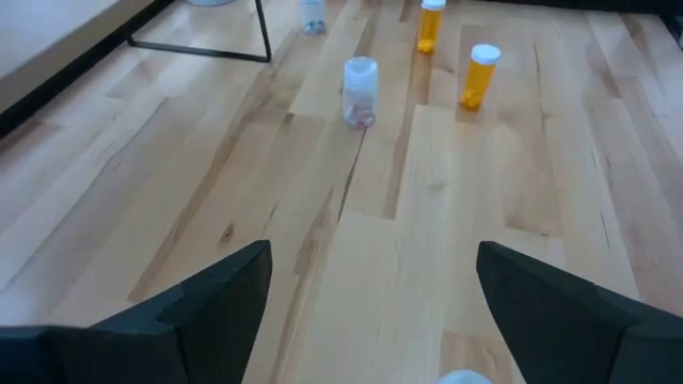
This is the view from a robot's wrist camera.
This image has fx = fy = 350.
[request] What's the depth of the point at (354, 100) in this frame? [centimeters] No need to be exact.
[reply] 33
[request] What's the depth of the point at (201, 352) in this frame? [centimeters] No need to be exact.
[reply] 6
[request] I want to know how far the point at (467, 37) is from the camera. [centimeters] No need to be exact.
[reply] 46
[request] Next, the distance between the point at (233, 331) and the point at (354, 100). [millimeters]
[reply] 280
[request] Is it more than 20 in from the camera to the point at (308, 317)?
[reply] No.
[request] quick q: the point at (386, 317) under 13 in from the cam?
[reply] Yes.
